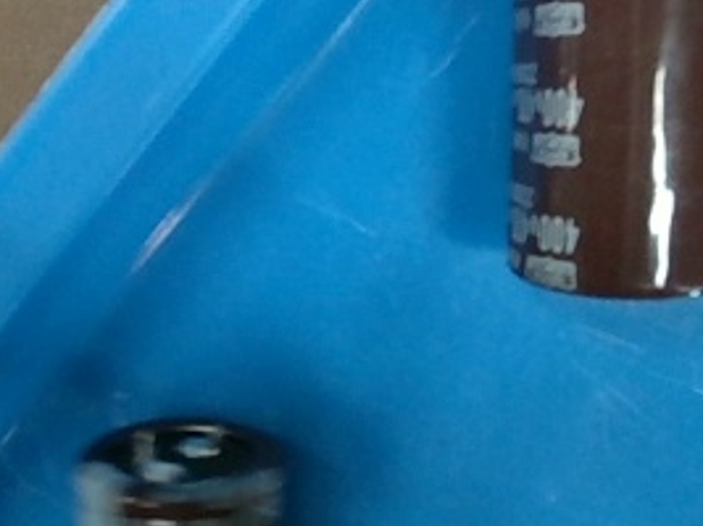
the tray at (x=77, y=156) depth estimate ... 5 in
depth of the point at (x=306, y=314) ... 6 in
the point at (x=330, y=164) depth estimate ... 6 in
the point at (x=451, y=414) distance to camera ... 6 in
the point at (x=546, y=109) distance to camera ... 5 in
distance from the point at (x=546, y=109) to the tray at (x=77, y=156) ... 2 in
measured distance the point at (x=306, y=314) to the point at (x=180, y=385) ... 1 in
